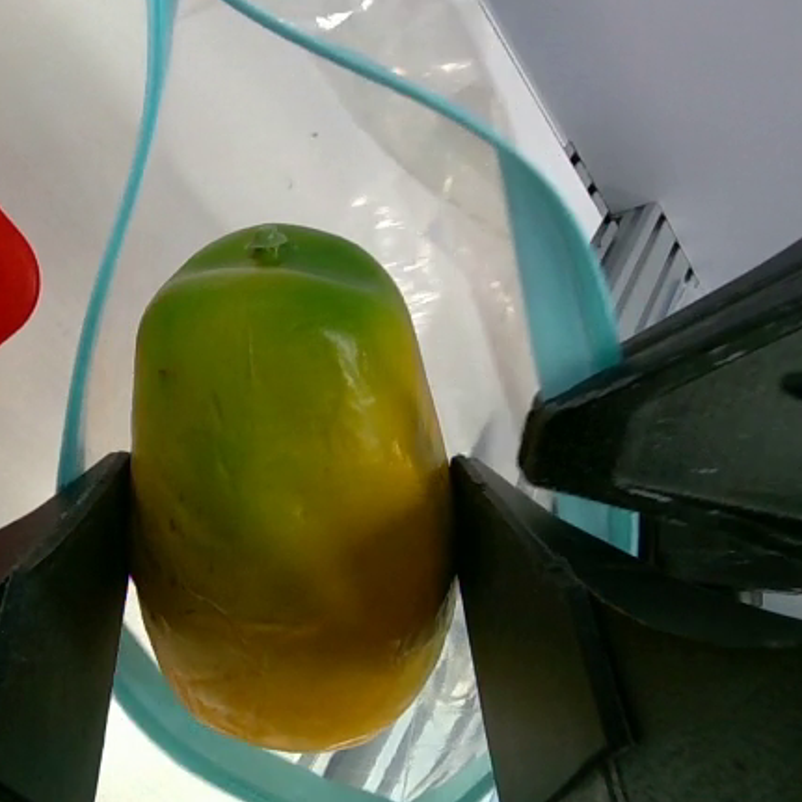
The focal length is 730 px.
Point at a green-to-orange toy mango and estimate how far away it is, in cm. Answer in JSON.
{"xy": [293, 503], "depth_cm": 11.2}
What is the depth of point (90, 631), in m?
0.11
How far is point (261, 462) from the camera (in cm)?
11.1
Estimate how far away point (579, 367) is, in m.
0.11
